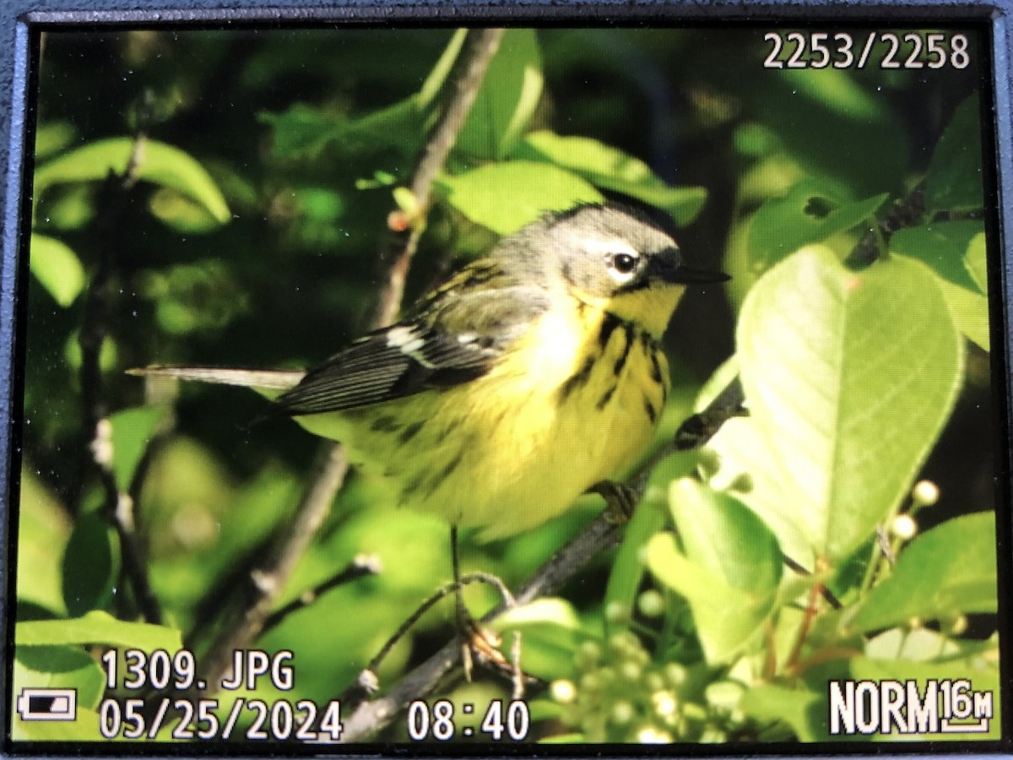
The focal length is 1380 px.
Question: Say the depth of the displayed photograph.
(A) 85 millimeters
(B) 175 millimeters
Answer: (A)

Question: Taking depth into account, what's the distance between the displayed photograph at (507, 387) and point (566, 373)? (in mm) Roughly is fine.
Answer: 4 millimeters

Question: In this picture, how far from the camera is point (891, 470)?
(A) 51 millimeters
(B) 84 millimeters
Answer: (B)

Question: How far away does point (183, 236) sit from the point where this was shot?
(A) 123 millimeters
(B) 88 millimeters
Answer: (B)

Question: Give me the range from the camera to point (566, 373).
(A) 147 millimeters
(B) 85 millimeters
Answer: (B)

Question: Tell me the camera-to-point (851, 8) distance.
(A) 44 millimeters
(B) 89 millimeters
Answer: (B)

